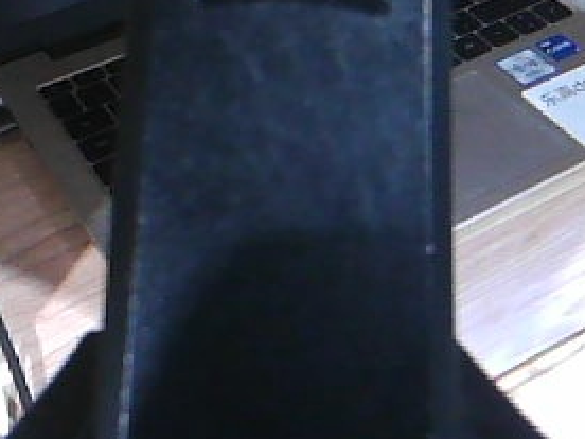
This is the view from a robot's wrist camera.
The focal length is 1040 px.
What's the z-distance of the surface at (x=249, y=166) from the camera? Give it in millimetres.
I'd estimate 95 mm.

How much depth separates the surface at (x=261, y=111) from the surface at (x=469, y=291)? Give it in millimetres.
Close to 430 mm.

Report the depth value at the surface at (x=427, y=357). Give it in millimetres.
94 mm from the camera.

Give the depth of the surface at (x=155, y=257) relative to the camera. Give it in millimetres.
Estimated at 93 mm.

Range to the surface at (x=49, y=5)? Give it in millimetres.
568 mm from the camera.

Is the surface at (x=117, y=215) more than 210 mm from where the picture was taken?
no

